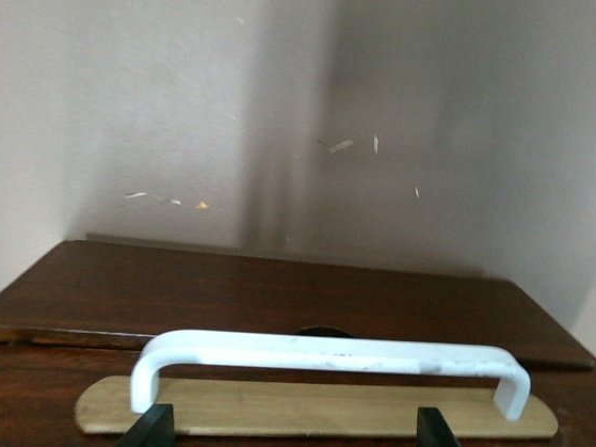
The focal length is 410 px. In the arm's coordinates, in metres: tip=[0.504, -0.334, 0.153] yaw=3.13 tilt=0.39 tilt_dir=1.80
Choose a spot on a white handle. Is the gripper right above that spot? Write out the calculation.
White handle: pixel (177, 347)
Going straight down, the gripper lands at: (296, 416)
Gap right in the picture ~ -0.041 m
Gap up in the picture ~ 0.035 m
Picture right, in the arm's axes = (cos(yaw), sin(yaw)) = (cos(3.13), sin(3.13)) = (-1.000, 0.012)
Picture up, in the arm's axes = (-sin(yaw), cos(yaw)) = (-0.012, -1.000)
Move = gap right * picture right + gap up * picture up = -0.041 * (-1.000, 0.012) + 0.035 * (-0.012, -1.000) = (0.041, -0.035) m
Goal = tip + move = (0.504, -0.334) + (0.041, -0.035) = (0.545, -0.369) m
Distance to move = sqrt(0.041**2 + (-0.035)**2) = 0.054 m
Lined up (within 0.02 m)? 0.054 >= 0.02, so no
